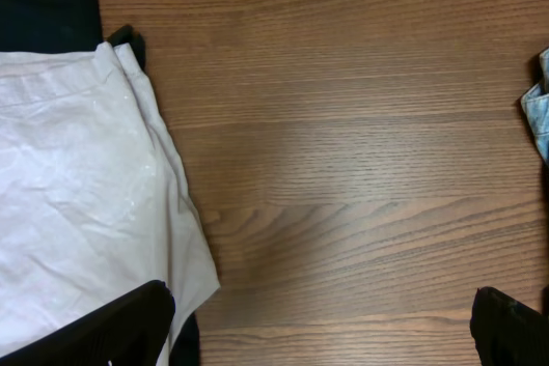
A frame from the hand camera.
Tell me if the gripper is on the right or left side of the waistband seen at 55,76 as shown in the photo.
Right.

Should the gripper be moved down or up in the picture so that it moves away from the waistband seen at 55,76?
Down.

